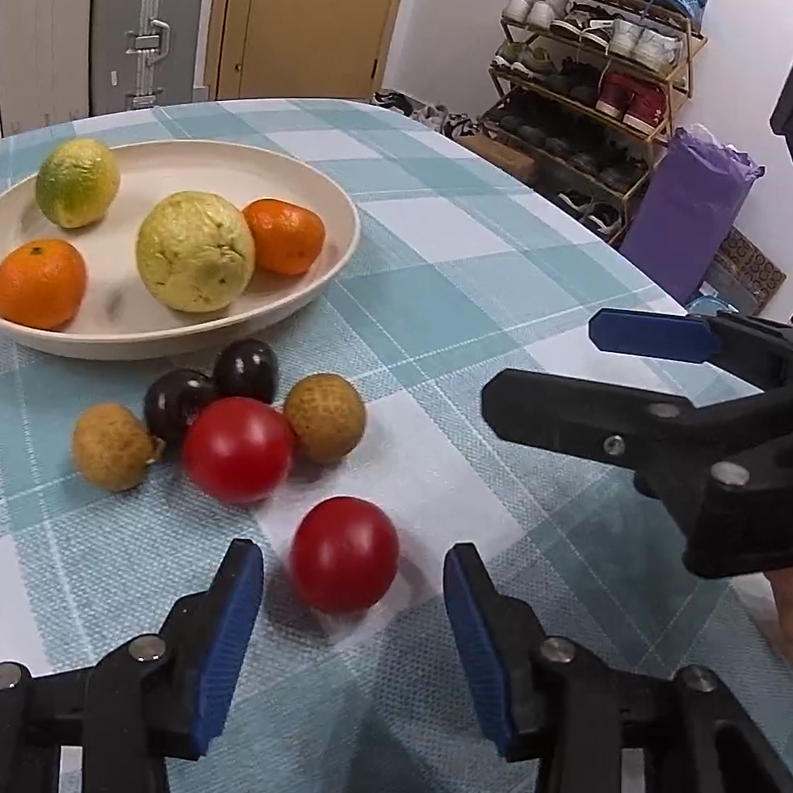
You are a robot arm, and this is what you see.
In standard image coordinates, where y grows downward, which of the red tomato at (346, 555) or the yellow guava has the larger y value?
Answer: the red tomato
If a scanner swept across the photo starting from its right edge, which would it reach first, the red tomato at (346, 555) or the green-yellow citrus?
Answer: the red tomato
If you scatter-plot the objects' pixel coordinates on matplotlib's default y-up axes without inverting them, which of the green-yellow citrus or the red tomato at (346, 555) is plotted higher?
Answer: the red tomato
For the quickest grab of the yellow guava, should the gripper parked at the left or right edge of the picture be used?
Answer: left
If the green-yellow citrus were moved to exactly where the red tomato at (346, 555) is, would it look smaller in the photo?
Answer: no
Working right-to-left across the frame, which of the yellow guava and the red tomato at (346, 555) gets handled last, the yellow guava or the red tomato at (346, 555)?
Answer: the yellow guava
